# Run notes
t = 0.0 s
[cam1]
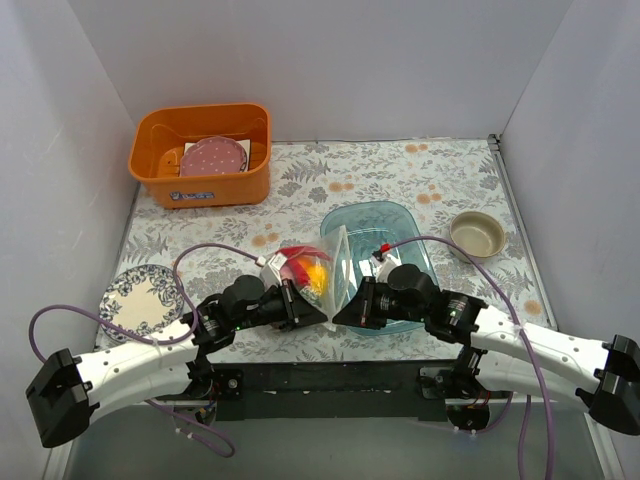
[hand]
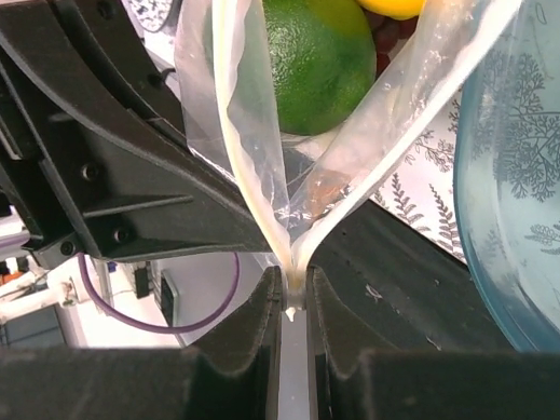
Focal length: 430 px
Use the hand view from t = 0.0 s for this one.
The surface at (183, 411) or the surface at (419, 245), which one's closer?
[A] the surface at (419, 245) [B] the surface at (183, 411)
B
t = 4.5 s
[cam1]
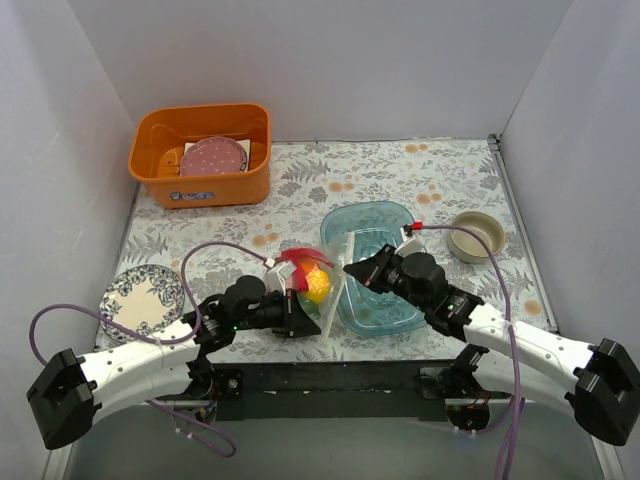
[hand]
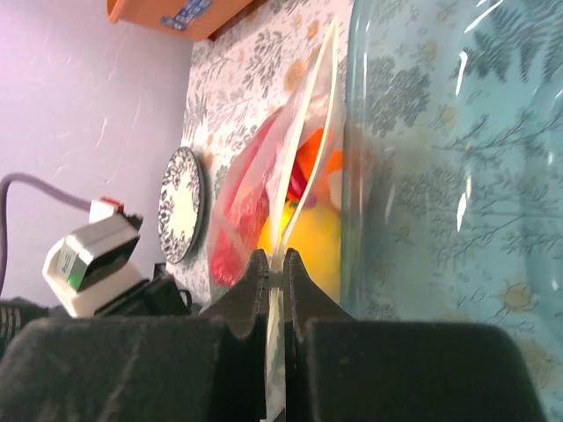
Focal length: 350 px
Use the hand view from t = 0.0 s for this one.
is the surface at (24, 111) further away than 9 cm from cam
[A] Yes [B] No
A
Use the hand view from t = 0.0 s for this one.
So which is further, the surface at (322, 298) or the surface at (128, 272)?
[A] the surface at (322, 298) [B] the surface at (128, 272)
B
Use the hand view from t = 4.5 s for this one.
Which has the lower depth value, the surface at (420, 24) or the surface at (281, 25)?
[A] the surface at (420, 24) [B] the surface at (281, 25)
A
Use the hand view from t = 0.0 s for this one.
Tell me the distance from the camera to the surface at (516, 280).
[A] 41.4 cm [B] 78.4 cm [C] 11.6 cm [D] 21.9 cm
D
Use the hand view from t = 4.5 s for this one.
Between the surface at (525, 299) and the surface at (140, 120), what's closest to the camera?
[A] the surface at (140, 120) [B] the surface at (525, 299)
B
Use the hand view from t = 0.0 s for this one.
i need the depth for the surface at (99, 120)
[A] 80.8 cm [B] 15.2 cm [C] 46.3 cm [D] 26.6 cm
B
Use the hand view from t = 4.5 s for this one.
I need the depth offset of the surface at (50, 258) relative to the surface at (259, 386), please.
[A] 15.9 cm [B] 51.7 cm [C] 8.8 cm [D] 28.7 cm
A
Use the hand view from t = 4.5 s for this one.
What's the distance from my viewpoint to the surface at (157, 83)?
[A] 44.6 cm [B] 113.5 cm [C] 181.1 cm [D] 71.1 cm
D
